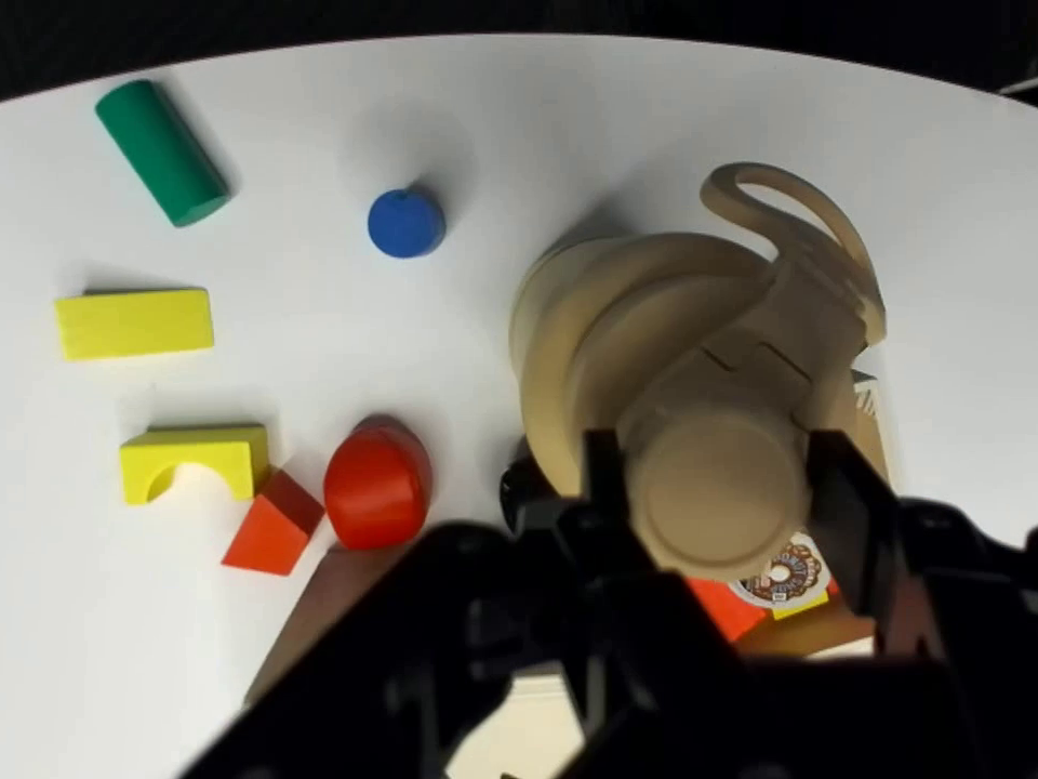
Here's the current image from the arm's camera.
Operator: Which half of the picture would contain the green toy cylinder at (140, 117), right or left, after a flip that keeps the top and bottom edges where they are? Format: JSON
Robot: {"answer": "right"}
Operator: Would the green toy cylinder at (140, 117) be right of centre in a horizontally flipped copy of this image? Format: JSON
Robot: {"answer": "yes"}
